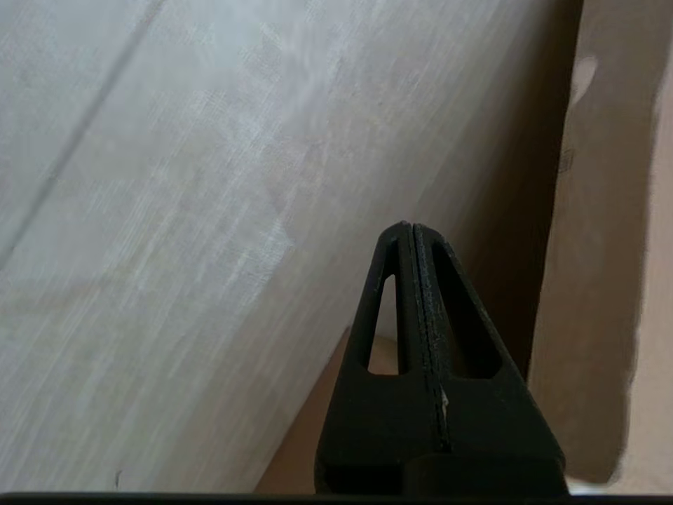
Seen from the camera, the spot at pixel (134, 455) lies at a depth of 9.4 inches.
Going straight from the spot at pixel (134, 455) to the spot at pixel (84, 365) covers 2.2 inches.
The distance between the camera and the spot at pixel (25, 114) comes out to 7.9 inches.
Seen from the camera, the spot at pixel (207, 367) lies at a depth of 9.5 inches.
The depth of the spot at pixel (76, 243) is 8.3 inches.
